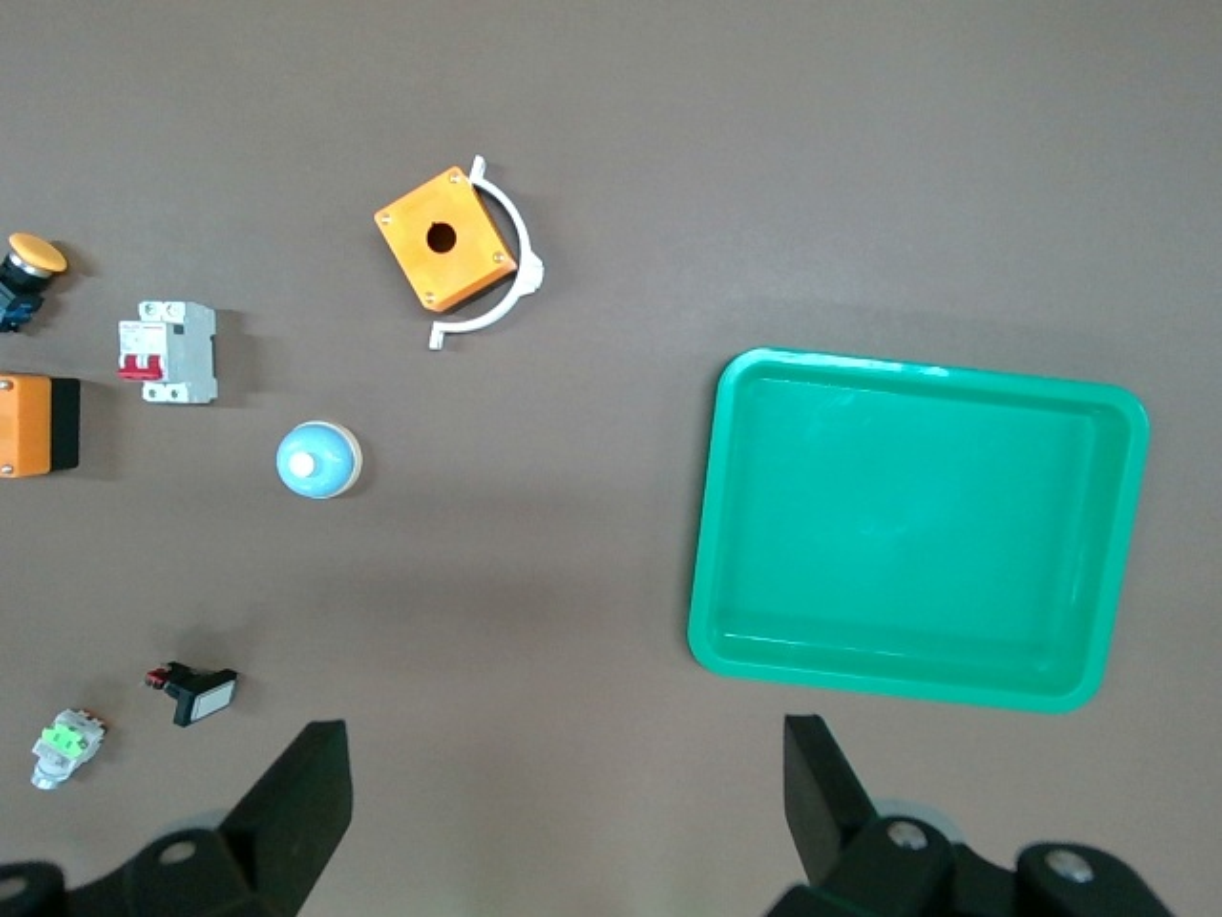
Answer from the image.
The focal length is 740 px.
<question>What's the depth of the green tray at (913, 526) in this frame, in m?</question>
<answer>0.600</answer>
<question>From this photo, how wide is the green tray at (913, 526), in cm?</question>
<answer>32.7</answer>
